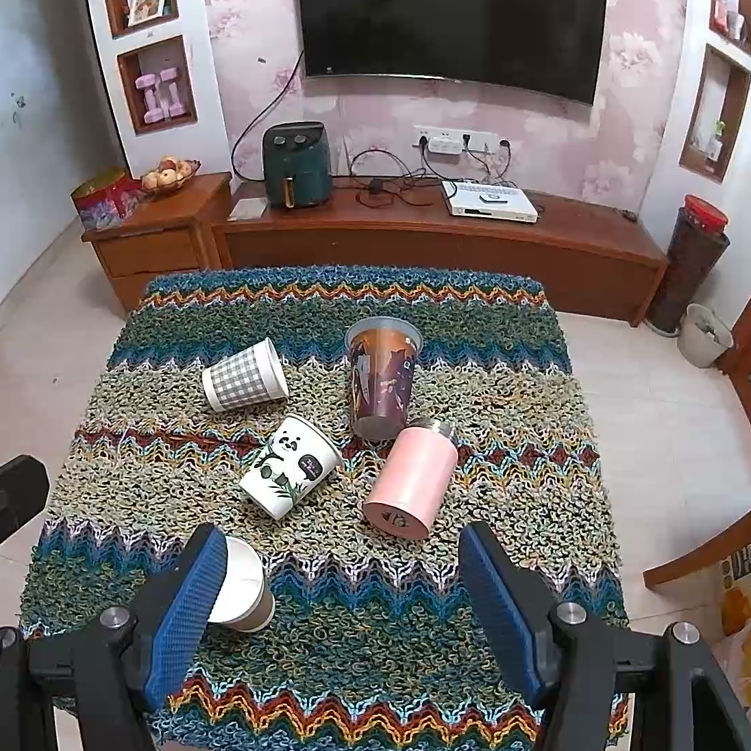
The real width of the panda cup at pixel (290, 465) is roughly 61 mm.
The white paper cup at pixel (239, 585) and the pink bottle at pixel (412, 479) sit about 171 mm from each other.
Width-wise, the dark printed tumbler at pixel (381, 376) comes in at 65 mm.
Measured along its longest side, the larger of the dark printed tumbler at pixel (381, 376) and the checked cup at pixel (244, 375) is the dark printed tumbler.
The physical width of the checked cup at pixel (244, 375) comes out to 60 mm.
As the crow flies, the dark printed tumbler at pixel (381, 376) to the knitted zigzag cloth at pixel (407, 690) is 303 mm.
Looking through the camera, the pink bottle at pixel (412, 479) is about 365 mm away.
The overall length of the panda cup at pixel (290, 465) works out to 90 mm.
